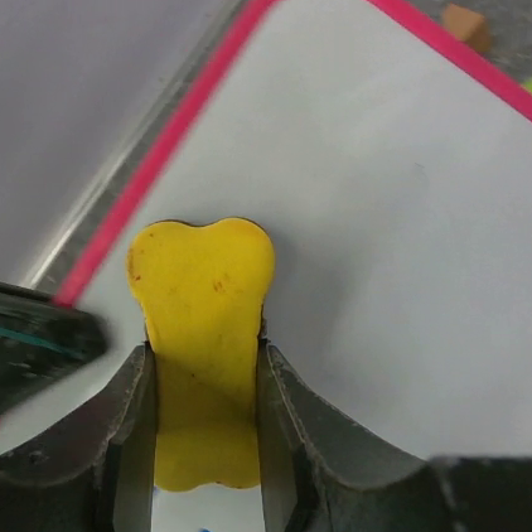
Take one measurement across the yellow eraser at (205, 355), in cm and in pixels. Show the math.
Physical size ≈ 6.5 cm
Edge pixels: (198, 227), (212, 482)
Size in pixels = √((212 - 198)² + (482 - 227)²) = 255 px
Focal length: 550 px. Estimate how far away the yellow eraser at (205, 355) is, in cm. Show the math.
Distance from the camera = focal length × physical size / size in pixels = 550 × 6.5 / 255 = 14.0 cm
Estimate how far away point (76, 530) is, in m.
0.052
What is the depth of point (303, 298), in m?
0.156
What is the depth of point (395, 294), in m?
0.157
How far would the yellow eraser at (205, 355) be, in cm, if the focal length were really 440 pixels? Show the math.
Distance from the camera = focal length × physical size / size in pixels = 440 × 6.5 / 255 = 11.2 cm
